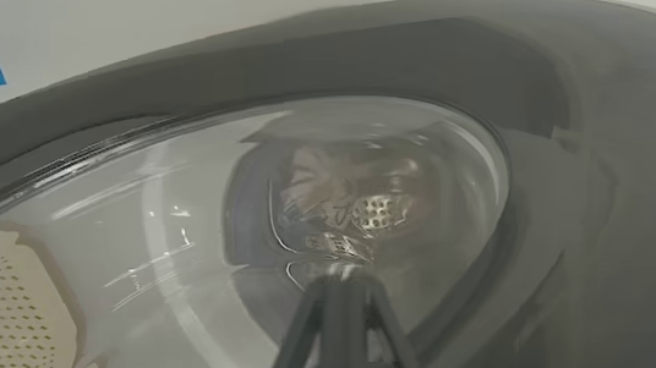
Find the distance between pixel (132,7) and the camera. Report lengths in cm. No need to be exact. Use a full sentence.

From the viewpoint of this photo, pixel (132,7) is 47cm away.

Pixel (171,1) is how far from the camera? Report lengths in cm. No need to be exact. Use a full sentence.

From the viewpoint of this photo, pixel (171,1) is 46cm away.

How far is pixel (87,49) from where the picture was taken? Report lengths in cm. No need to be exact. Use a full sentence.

The estimated depth of pixel (87,49) from the camera is 50cm.

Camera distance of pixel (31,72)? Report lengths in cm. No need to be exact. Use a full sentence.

The z-distance from the camera to pixel (31,72) is 53cm.

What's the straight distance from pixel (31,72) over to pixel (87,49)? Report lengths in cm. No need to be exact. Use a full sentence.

Pixel (31,72) and pixel (87,49) sit about 7cm from each other.

